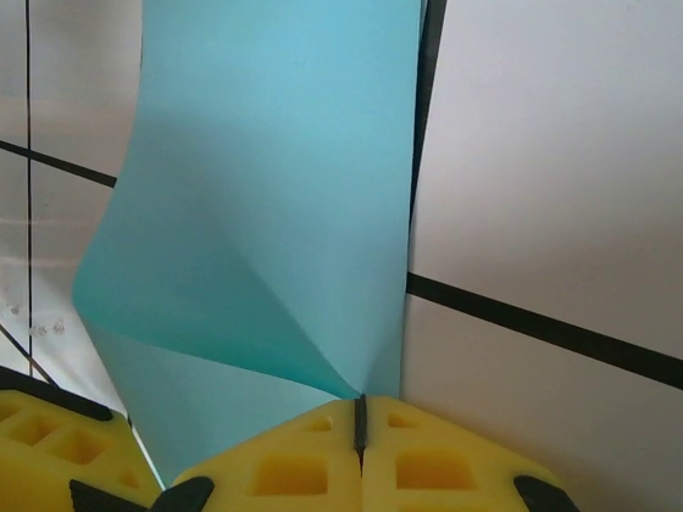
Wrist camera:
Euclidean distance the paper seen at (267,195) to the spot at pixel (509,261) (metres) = 0.058
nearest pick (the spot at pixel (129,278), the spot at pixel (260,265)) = spot at pixel (260,265)
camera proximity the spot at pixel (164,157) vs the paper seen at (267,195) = paper seen at (267,195)
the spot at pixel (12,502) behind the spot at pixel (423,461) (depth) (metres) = 0.032
